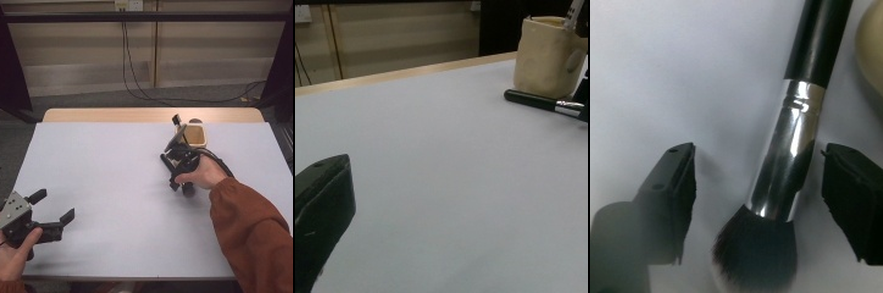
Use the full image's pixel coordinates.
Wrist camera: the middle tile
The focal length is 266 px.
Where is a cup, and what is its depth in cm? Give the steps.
Pixel: (549, 58)
Edges: (517, 49), (583, 63)
Span in the image = √((583 - 517)² + (63 - 49)²) = 67 px
Real span ≈ 9.8 cm
Distance = focal length · real span / span in the image = 266 · 9.8 / 67 = 38.9 cm
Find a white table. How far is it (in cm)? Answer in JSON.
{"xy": [424, 159], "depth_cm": 27.8}
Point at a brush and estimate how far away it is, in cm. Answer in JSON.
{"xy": [557, 106], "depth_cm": 37.5}
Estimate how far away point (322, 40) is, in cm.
131.9
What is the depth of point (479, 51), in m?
1.523
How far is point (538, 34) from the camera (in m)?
0.369
